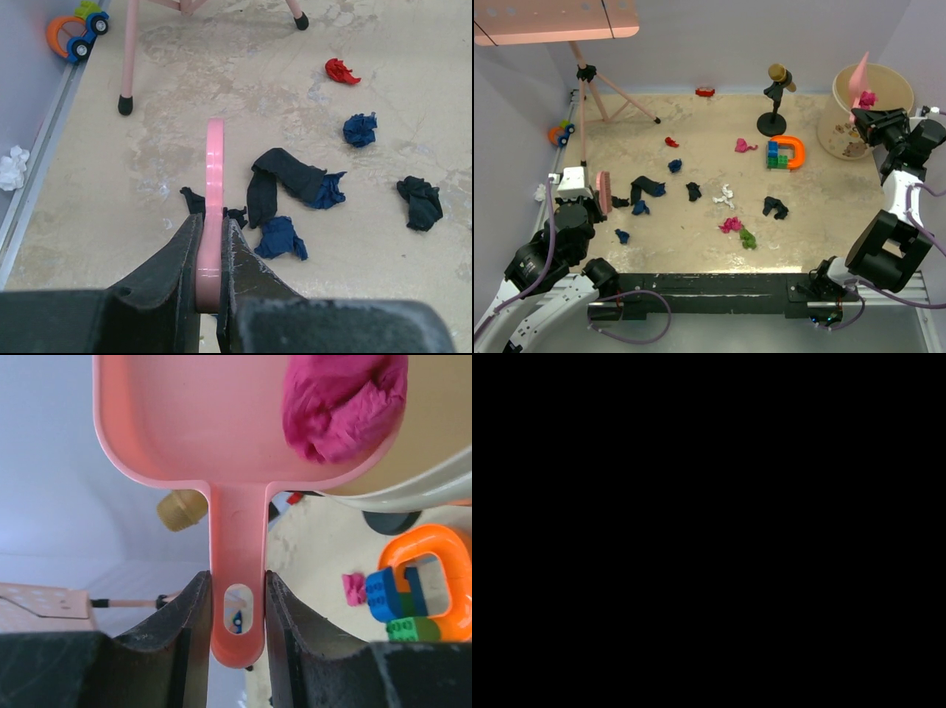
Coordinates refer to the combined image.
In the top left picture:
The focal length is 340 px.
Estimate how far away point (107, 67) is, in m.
0.505
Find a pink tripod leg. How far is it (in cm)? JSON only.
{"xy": [128, 46], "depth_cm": 41.3}
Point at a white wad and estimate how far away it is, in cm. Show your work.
Position in the image: (11, 168)
Opposite edges: (1, 189), (25, 150)
Size in the image = sqrt((25 - 1)^2 + (189 - 150)^2) = 46 px
Actual size ≈ 5.9 cm
Depth = focal length * actual size / size in the image = 340 * 5.9 / 46 = 43.6 cm
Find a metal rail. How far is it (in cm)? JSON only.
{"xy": [26, 204], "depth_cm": 41.5}
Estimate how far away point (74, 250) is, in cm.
38.5
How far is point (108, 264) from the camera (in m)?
0.379
